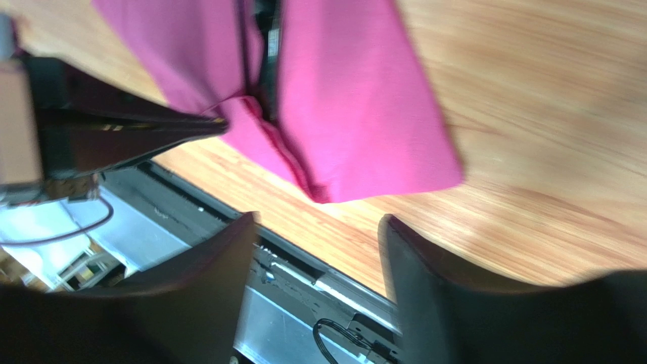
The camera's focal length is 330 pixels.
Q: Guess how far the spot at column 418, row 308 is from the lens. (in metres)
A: The range from the camera to the spot at column 418, row 308 is 0.10 m.
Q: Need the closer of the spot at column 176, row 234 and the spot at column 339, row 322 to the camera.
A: Between the spot at column 176, row 234 and the spot at column 339, row 322, the lens is nearest to the spot at column 339, row 322.
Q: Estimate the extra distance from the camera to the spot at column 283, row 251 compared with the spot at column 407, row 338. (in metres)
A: The range offset of the spot at column 283, row 251 beyond the spot at column 407, row 338 is 0.24 m.
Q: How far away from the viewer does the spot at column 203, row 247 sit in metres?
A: The depth of the spot at column 203, row 247 is 0.10 m.
